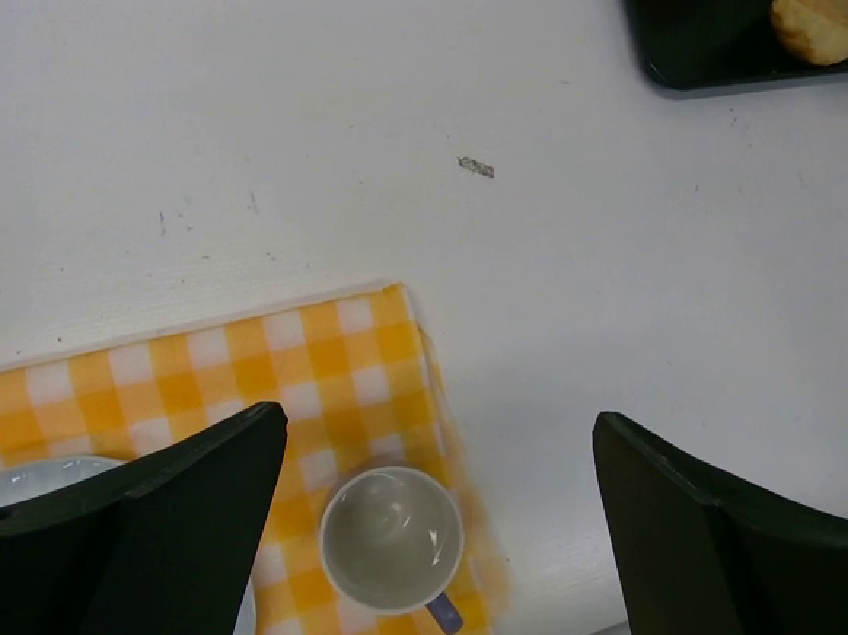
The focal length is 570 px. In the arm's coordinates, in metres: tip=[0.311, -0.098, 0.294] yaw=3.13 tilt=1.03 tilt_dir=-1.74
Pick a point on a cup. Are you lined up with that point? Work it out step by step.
Cup: at (392, 538)
Spot straight below the gripper: (357, 426)
Offset right in the picture ≈ 0.025 m
Offset up in the picture ≈ -0.076 m
Picture right, in the arm's axes = (cos(yaw), sin(yaw)) = (cos(3.13), sin(3.13)) = (-1.000, 0.012)
Picture up, in the arm's axes = (-sin(yaw), cos(yaw)) = (-0.012, -1.000)
Move = offset right × picture right + offset up × picture up = 0.025 × (-1.000, 0.012) + (-0.076) × (-0.012, -1.000) = (-0.024, 0.076) m
Target = tip + move = (0.311, -0.098) + (-0.024, 0.076) = (0.287, -0.022) m
Length of the move = √((-0.024)² + 0.076²) = 0.080 m
Lined up (within 0.02 m)? 0.080 ≥ 0.02, so no
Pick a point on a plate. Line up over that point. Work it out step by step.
Plate: at (26, 481)
Spot straight below the gripper: (357, 426)
Offset right in the picture ≈ -0.196 m
Offset up in the picture ≈ -0.034 m
Picture right, in the arm's axes = (cos(yaw), sin(yaw)) = (cos(3.13), sin(3.13)) = (-1.000, 0.012)
Picture up, in the arm's axes = (-sin(yaw), cos(yaw)) = (-0.012, -1.000)
Move = offset right × picture right + offset up × picture up = -0.196 × (-1.000, 0.012) + (-0.034) × (-0.012, -1.000) = (0.196, 0.032) m
Target = tip + move = (0.311, -0.098) + (0.196, 0.032) = (0.507, -0.066) m
Length of the move = √(0.196² + 0.032²) = 0.199 m
Lined up already (within 0.02 m)? 0.199 ≥ 0.02, so no
